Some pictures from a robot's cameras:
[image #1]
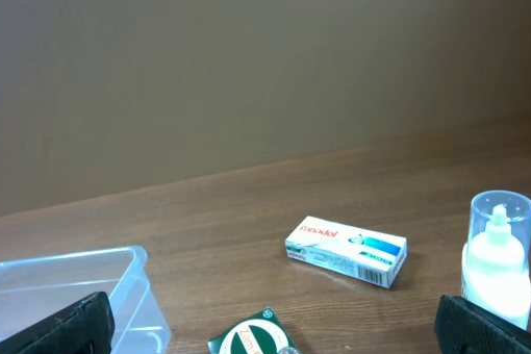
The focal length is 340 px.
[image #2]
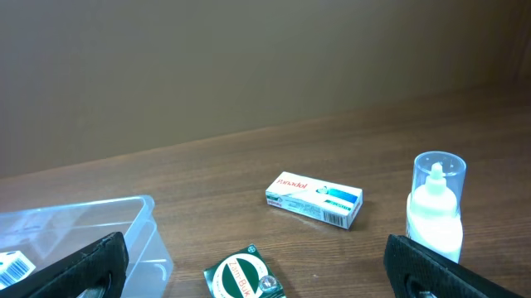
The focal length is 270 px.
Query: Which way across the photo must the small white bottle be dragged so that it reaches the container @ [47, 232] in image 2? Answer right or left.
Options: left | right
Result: left
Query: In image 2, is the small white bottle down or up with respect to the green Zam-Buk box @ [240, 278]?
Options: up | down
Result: up
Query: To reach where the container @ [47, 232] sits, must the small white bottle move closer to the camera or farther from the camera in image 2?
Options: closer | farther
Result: farther
